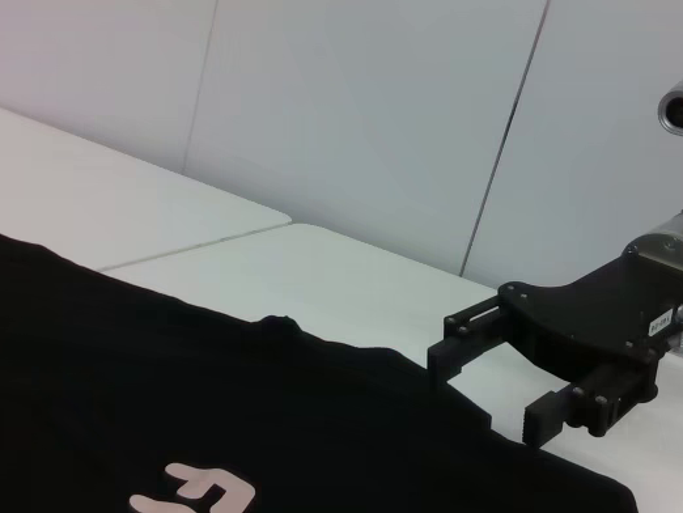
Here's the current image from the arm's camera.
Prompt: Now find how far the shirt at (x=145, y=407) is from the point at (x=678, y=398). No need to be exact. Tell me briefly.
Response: 45 cm or so.

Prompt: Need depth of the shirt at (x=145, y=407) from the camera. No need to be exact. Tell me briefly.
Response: 43 cm from the camera.

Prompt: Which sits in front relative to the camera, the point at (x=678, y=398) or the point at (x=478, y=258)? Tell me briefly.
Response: The closer one is the point at (x=678, y=398).

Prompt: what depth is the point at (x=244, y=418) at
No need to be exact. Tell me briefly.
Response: 44 cm, roughly.

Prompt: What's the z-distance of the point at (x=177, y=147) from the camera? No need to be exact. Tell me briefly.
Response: Approximately 98 cm.

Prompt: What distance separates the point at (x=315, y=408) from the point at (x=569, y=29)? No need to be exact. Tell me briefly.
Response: ~52 cm

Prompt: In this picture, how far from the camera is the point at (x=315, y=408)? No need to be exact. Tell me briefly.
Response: Roughly 47 cm from the viewpoint.

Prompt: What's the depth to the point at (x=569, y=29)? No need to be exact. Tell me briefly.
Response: Estimated at 80 cm.

